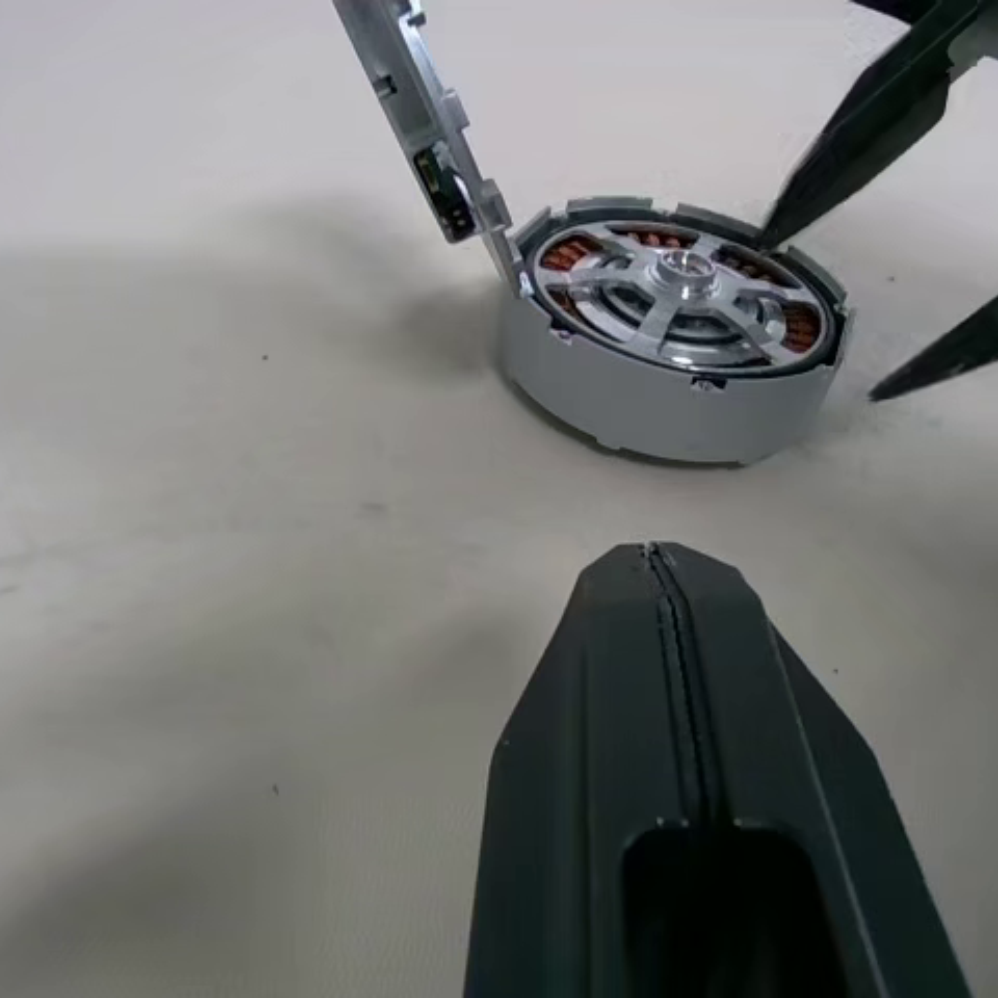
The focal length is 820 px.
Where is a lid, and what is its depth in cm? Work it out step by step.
Pixel: (427, 115)
Endpoints: (405, 155), (464, 128)
Apparent size = √((464 - 405)² + (155 - 128)²) = 65 px
Physical size ≈ 1.3 cm
Distance from the camera = focal length × physical size / apparent size = 820 × 1.3 / 65 = 16.4 cm
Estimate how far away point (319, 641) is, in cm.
15.0
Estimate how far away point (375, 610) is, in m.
0.158
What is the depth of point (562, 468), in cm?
19.8
